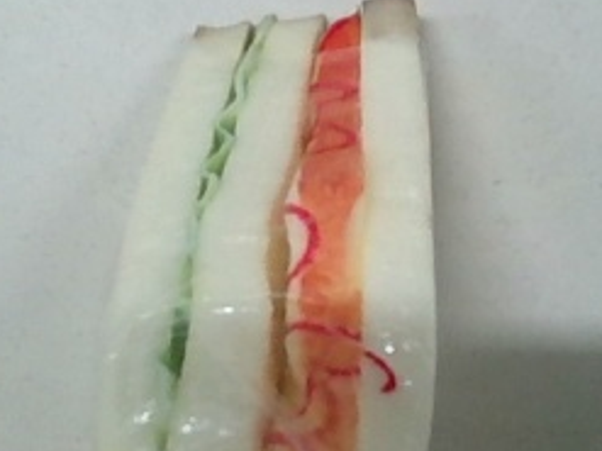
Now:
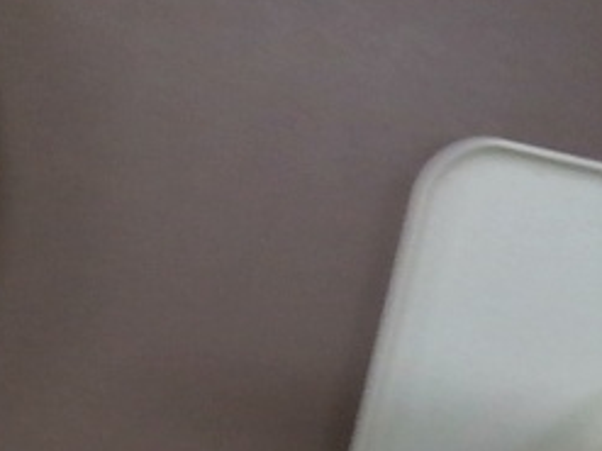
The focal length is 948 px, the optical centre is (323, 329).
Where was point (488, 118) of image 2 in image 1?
out of view
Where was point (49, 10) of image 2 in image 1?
out of view
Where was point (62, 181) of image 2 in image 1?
out of view
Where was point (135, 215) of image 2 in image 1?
out of view
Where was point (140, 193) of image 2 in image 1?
out of view
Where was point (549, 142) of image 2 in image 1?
out of view
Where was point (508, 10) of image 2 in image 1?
out of view
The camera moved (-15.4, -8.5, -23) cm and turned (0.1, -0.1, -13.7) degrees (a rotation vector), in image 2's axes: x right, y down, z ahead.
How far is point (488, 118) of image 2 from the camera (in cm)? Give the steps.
Same point in image 1: out of view, so can't triangulate
Estimated depth ≈ 42.5 cm
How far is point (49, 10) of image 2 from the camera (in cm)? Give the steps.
Same point in image 1: out of view, so can't triangulate
Estimated depth ≈ 44.4 cm
